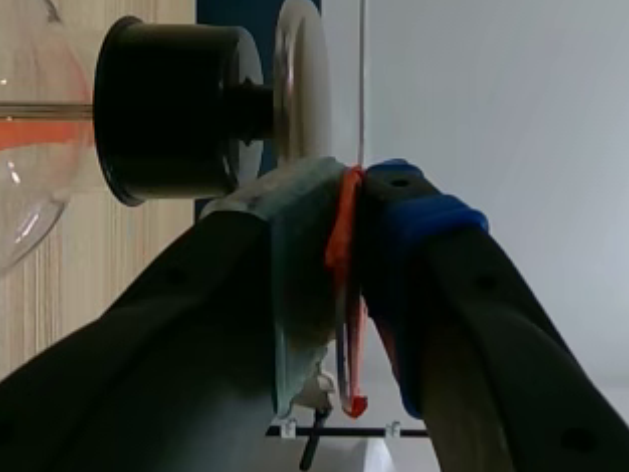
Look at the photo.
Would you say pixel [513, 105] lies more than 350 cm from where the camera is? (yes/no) no
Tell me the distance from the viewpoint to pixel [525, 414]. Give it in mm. about 69 mm
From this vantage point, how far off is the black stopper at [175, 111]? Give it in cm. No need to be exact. about 15 cm
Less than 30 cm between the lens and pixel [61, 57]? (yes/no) yes
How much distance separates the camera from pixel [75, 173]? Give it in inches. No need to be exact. about 6 in
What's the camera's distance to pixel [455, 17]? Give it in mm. about 1245 mm
